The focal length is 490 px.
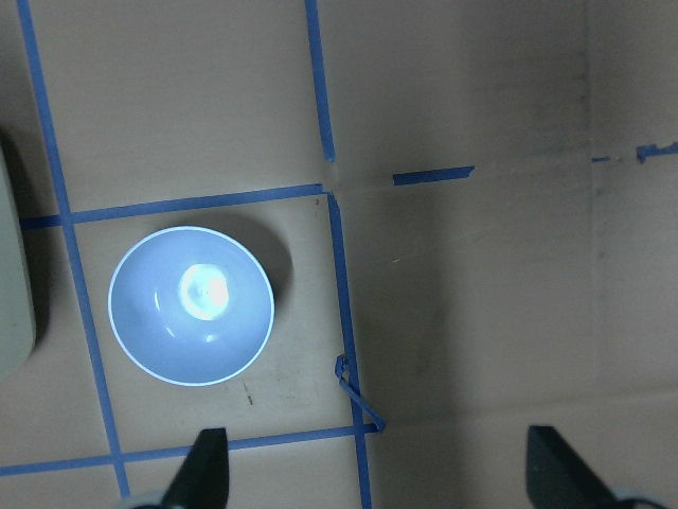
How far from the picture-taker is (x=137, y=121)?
42.4 cm

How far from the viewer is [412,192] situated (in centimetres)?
44.2

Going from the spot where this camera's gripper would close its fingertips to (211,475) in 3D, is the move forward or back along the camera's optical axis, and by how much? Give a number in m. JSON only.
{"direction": "back", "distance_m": 0.034}

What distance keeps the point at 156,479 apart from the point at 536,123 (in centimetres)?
49.6

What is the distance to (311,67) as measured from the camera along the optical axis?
42.1 cm

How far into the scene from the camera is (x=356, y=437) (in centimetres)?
48.4

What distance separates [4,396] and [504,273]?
48.8 centimetres

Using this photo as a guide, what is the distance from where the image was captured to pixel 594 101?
0.432 metres

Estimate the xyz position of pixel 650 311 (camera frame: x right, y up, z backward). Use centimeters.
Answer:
(29.6, -5.5, -47.0)

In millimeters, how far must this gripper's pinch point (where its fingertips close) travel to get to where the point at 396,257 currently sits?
300

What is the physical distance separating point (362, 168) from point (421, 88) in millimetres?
85

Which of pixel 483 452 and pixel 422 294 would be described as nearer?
pixel 422 294

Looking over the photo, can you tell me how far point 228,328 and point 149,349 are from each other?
0.069 metres

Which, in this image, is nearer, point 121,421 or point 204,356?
point 204,356

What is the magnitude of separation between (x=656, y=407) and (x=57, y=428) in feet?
1.939

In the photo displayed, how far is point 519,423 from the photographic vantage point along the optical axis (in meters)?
0.488

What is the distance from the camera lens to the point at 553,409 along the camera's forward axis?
486 mm

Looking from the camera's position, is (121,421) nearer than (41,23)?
No

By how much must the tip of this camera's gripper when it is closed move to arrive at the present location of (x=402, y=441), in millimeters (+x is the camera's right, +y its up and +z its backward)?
(46, -128, -326)

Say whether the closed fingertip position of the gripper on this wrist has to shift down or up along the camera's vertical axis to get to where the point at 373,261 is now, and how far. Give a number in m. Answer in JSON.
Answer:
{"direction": "up", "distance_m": 0.051}

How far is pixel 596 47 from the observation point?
16.73 inches

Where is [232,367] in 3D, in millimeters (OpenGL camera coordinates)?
(-95, -97, -420)

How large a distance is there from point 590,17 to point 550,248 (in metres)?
0.203

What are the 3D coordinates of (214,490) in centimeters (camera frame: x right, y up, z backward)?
(-3.4, -6.3, -12.9)

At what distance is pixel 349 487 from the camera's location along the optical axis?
1.621 ft
